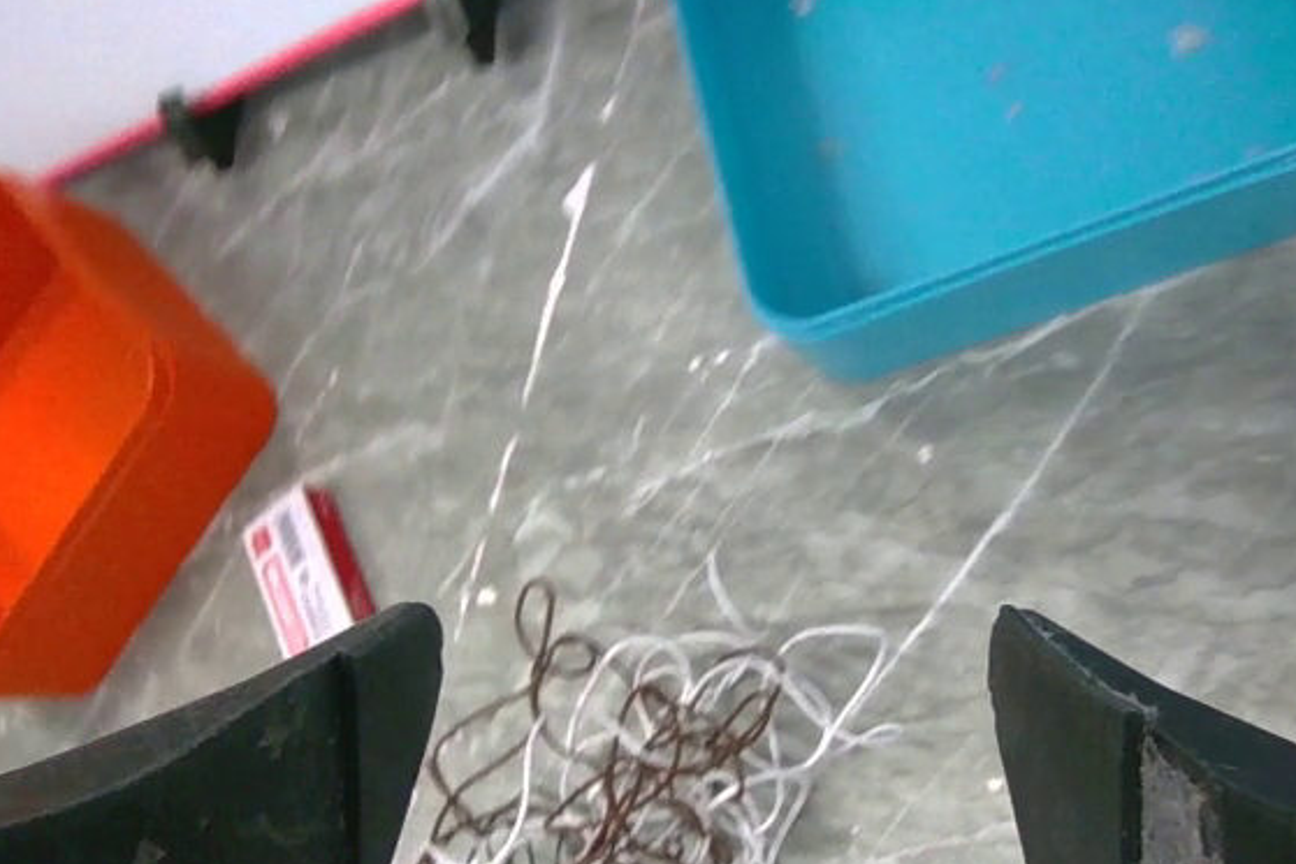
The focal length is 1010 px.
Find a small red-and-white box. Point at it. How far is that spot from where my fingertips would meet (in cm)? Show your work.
Where the fingertips would meet: at (711, 629), depth ≈ 14.9 cm
Small red-and-white box: at (311, 587), depth ≈ 40.5 cm
Ahead = object depth - fingertip depth = 40.5 - 14.9 = 25.6 cm
Right of the fingertips ≈ -17.1 cm
Down from the fingertips ≈ 1.6 cm
Straight-line distance = √(ahead² + right² + down²) = √(25.6² + (-17.1)² + 1.6²) = 30.8 cm
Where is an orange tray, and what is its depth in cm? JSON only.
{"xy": [40, 427], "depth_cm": 50.3}
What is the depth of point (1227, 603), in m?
0.298
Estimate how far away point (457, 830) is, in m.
0.383
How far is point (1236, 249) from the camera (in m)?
0.306
